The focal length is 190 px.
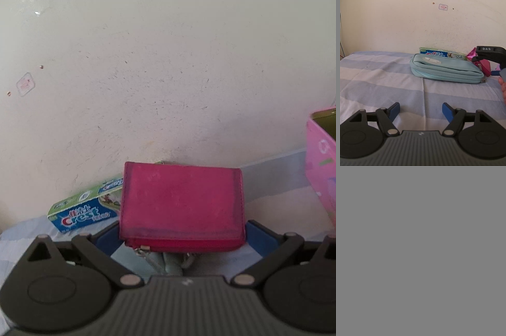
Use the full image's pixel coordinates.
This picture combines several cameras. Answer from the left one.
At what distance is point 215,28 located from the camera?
151 mm

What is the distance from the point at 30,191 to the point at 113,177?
0.635 feet

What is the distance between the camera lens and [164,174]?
0.422 ft

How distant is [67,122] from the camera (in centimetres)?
22.2

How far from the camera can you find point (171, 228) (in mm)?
112

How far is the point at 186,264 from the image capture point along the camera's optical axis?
0.13 meters

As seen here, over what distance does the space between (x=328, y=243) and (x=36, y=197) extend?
0.41m

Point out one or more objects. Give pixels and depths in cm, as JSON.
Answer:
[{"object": "pink wallet", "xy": [182, 204], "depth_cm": 11.9}]

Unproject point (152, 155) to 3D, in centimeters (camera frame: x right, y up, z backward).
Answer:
(-1.9, 1.5, -24.2)

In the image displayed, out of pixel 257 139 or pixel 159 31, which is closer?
pixel 159 31

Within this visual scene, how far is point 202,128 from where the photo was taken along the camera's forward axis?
217 mm

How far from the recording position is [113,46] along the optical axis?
16.9 cm

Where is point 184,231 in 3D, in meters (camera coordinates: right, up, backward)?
(0.010, -0.038, -0.111)

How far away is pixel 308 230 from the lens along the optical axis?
0.12m

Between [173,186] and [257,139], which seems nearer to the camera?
[173,186]

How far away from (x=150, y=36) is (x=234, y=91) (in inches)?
4.20

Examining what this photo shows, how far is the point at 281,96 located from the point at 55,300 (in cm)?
25.0
